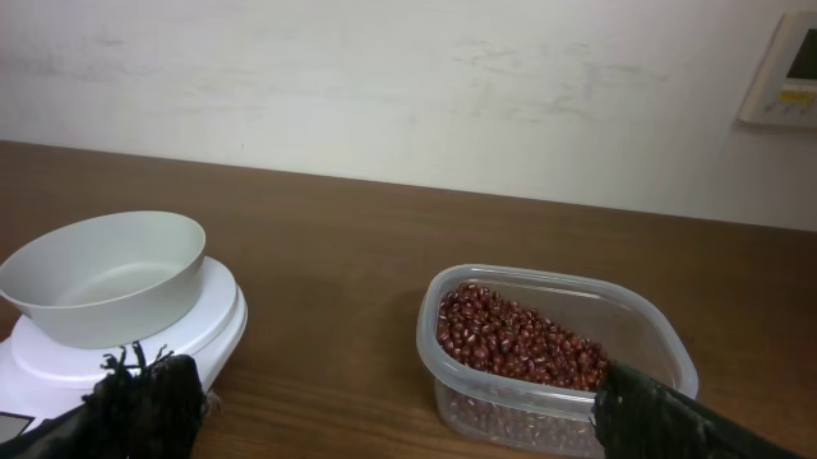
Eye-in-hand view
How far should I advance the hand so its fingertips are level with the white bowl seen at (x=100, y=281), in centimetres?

20.3

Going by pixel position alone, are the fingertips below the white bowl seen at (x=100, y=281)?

yes

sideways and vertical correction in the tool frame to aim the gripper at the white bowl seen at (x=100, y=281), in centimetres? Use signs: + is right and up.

(-24.1, -10.0)

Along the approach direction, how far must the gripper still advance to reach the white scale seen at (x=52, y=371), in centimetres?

12.0

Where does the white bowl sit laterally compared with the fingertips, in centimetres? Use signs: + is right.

-24.1

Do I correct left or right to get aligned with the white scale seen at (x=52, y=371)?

left

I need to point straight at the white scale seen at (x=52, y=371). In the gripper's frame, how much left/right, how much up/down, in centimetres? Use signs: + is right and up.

(-21.8, -11.4)

